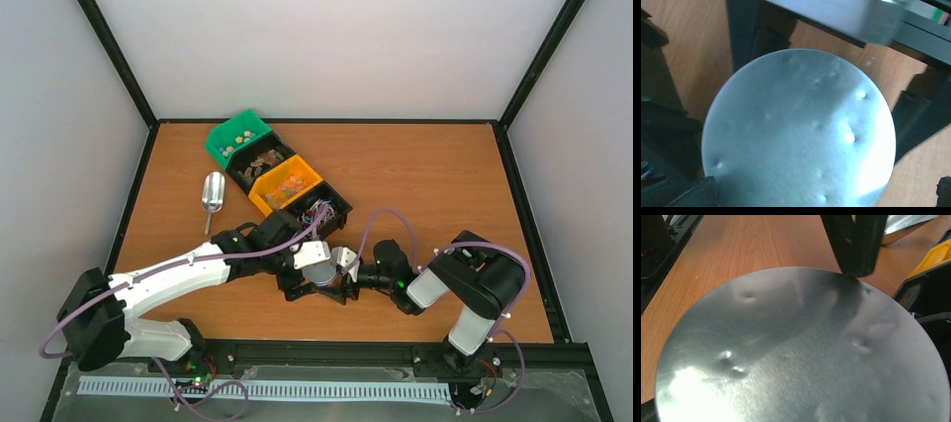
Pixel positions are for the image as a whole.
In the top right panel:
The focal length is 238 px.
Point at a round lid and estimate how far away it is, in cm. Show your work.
Pixel: (798, 142)
Edges: (716, 185), (887, 105)
Size in the image = √((887 − 716)² + (185 − 105)²) = 189 px
Physical size ≈ 8.0 cm
Depth = focal length × physical size ÷ size in the image = 238 × 8.0 ÷ 189 = 10.1 cm
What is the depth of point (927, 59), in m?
0.11
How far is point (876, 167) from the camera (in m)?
0.10
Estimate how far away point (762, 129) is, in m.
0.10
